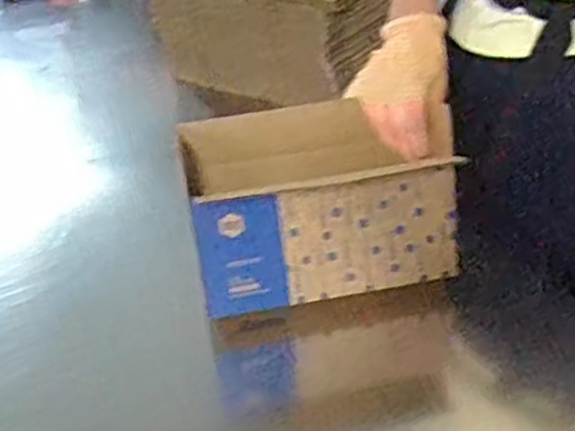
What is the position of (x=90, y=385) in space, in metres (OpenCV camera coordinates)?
(-0.367, 0.317, 1.447)

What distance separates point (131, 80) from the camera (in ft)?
6.93

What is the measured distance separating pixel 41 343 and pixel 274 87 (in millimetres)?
668

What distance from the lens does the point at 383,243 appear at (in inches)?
28.63

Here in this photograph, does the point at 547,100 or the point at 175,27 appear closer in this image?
the point at 547,100

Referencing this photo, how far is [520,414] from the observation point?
91.9 cm

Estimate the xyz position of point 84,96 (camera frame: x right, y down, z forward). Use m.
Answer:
(-0.554, -0.323, 2.112)

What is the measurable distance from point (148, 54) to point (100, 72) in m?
0.15

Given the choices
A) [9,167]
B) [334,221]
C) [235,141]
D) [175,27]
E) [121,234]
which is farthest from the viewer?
[9,167]

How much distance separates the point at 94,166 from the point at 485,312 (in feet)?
5.10

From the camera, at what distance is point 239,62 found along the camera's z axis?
1.13 m

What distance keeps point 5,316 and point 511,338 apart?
36.27 inches

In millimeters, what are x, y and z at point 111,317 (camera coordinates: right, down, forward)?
(-331, 191, 1453)

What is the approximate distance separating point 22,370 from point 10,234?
2.539ft

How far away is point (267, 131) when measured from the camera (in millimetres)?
792

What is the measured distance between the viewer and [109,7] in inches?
78.70

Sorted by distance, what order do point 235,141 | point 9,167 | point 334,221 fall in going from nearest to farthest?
point 334,221
point 235,141
point 9,167

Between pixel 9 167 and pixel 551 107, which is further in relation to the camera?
pixel 9 167

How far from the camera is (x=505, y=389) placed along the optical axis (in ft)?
3.02

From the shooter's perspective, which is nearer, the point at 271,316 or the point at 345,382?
the point at 271,316

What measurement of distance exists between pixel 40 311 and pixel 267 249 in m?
0.84

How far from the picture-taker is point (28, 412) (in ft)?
4.69

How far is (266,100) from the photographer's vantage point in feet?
3.76
